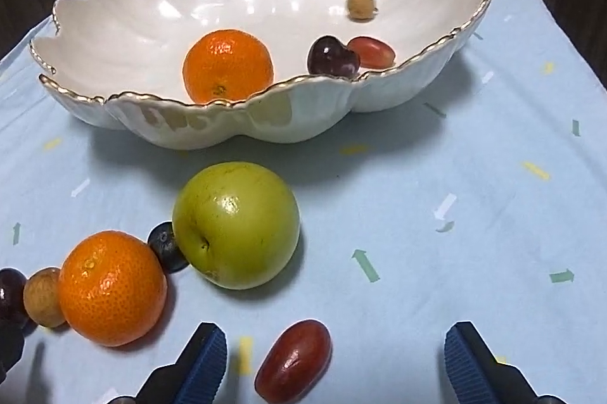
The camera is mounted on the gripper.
What's the distance to the small tan fruit at (42, 287) from the camera position?
[a] 0.197 m
[b] 0.128 m
[b] 0.128 m
What's the distance to the red date at (295, 362) from the camera position?
[a] 0.476 m
[b] 0.124 m
[c] 0.063 m
[d] 0.243 m
[b] 0.124 m
What's the distance to the dark cherry at (327, 56) from the camera position?
[a] 0.322 m
[b] 0.203 m
[b] 0.203 m
What's the distance to the green apple from the camera position?
[a] 0.014 m
[b] 0.029 m
[c] 0.061 m
[d] 0.128 m
[d] 0.128 m
Check whether the width of the green apple is under 0.1 m.
[a] No
[b] Yes
[b] Yes
